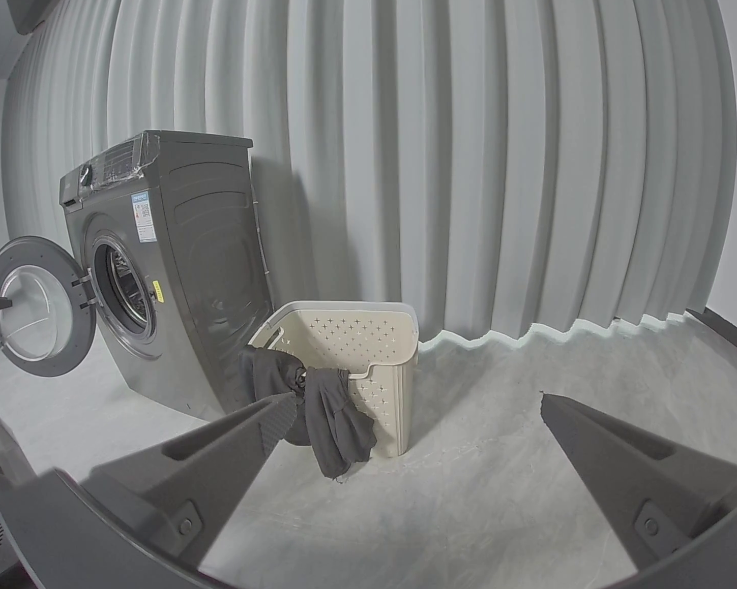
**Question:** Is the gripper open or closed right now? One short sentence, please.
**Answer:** The gripper is open.

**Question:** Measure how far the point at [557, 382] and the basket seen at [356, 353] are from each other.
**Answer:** Approximately 0.721 m

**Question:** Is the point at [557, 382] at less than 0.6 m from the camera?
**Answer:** Nope

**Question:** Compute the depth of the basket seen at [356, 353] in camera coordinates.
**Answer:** Approximately 0.822 m

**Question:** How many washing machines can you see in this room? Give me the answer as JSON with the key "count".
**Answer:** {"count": 1}

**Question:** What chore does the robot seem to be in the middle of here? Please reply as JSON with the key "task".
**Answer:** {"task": "doing laundry"}

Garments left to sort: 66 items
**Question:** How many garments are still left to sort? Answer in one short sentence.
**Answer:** There are 66 items left to sort.

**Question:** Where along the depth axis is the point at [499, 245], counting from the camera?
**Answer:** Approximately 0.928 m

